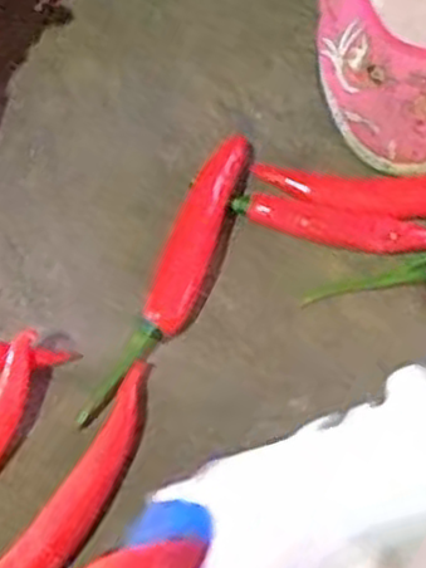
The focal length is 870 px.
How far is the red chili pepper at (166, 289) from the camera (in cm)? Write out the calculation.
Opposite edges: (227, 139), (88, 425)
True size: about 14.4 cm
Apparent size = sqrt((227 - 88)^2 + (425 - 139)^2) = 318 px
Distance from the camera = focal length * true size / apparent size = 870 * 14.4 / 318 = 39.4 cm
